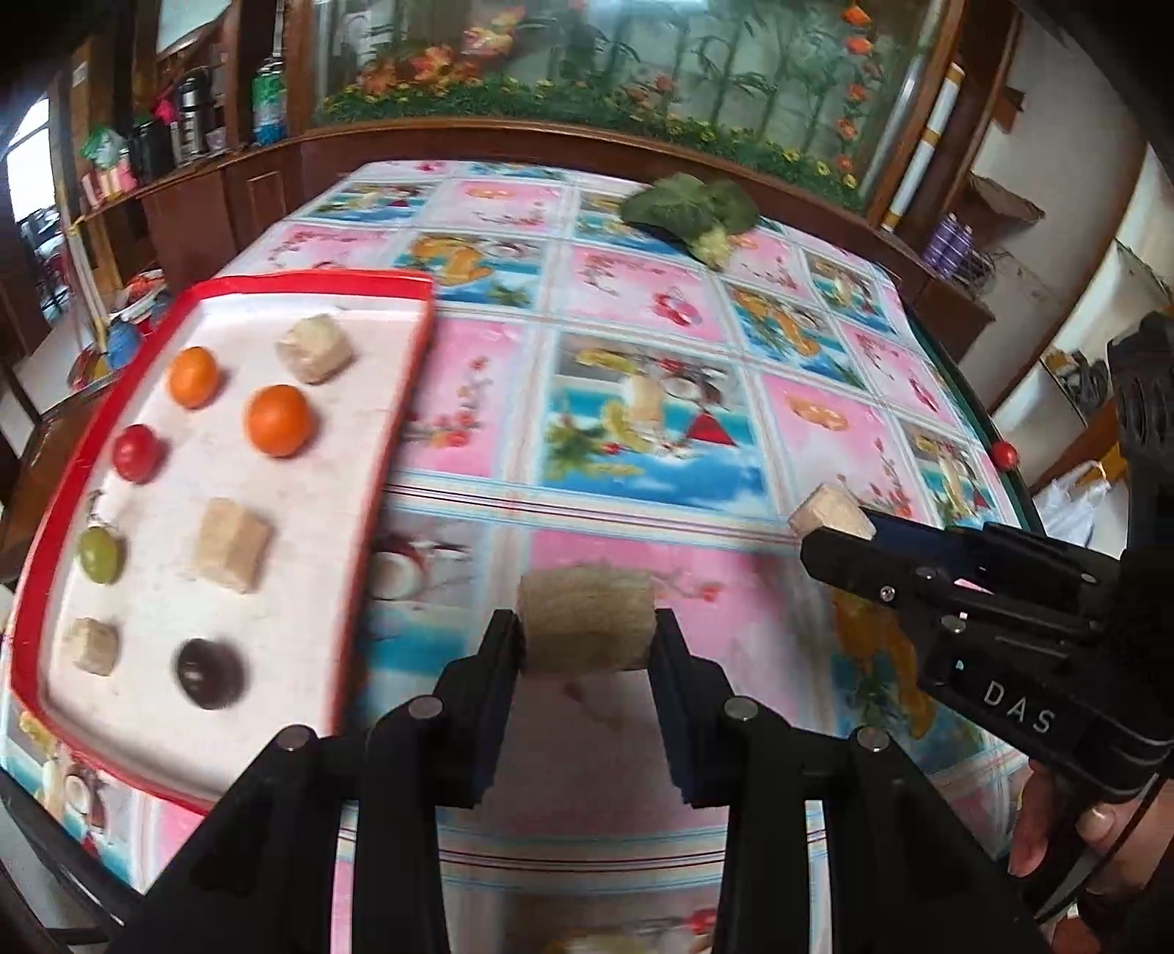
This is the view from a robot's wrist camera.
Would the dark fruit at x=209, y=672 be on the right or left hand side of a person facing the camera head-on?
Right.

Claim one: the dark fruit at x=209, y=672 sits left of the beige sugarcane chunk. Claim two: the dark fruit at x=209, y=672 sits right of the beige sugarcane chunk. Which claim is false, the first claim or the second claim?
The second claim.

